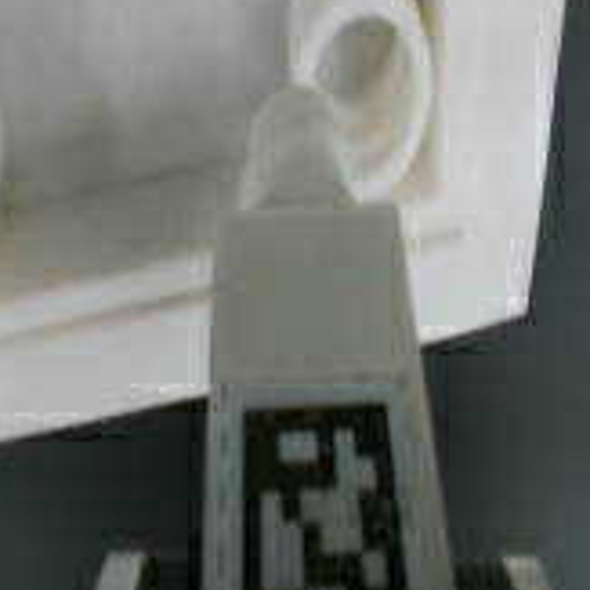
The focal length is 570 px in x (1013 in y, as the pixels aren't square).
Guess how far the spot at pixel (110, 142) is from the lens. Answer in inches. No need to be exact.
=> 7 in from the camera.
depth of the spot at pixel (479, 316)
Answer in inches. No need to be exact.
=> Depth: 7 in.
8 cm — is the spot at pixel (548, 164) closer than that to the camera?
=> No
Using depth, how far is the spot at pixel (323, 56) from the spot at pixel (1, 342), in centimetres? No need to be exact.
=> Just about 10 cm.
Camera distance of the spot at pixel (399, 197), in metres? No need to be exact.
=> About 0.15 m.
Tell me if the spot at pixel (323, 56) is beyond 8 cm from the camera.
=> Yes
